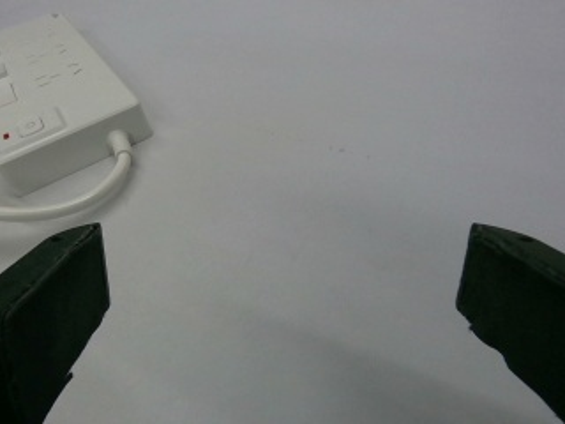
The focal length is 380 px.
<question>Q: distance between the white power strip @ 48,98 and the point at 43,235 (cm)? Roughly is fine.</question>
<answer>10 centimetres</answer>
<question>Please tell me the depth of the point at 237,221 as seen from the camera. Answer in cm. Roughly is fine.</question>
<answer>18 centimetres</answer>
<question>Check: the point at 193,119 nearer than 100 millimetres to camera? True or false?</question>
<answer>False</answer>
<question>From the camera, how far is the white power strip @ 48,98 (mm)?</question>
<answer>226 millimetres</answer>
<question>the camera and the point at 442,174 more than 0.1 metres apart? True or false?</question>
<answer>True</answer>
